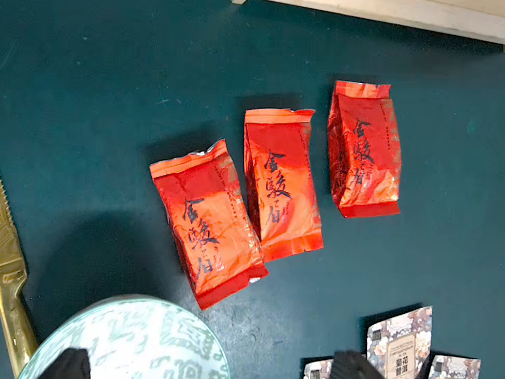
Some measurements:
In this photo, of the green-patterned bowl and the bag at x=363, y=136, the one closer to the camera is the green-patterned bowl.
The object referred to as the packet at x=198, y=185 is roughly 9.2 cm long.
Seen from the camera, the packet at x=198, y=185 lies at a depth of 22.6 cm.
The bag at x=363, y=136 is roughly 5.7 cm across.
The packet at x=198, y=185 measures 5.0 cm across.
